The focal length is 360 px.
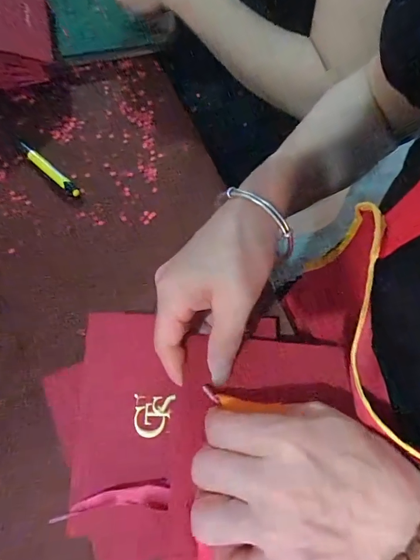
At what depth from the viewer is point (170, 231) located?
13.48 inches

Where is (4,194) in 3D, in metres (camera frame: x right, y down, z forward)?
(-0.205, -0.086, 0.355)

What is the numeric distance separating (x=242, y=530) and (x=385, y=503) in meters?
0.066

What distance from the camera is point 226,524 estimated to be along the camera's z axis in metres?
0.163

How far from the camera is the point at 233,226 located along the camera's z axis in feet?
0.705

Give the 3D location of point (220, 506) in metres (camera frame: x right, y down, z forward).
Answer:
(0.005, 0.106, 0.167)

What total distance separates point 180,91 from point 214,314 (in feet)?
1.037

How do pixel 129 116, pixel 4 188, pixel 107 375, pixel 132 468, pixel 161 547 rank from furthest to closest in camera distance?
1. pixel 129 116
2. pixel 4 188
3. pixel 107 375
4. pixel 132 468
5. pixel 161 547

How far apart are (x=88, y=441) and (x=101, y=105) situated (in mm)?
349

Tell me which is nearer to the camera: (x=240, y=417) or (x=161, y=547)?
(x=240, y=417)

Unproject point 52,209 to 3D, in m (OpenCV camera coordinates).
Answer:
(-0.153, -0.068, 0.345)

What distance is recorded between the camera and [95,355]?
0.270 meters

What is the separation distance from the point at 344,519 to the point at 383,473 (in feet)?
0.093

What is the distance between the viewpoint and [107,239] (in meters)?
0.344

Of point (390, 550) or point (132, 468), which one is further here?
point (132, 468)

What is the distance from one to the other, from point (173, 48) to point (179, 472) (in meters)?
0.434

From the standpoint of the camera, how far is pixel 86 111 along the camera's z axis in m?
0.401

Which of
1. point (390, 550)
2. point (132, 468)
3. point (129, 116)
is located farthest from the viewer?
point (129, 116)

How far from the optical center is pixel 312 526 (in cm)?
15.6

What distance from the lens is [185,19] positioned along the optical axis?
0.405 meters

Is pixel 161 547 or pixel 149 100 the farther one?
pixel 149 100

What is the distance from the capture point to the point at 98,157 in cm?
37.3

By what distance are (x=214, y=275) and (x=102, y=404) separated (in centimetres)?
13.5
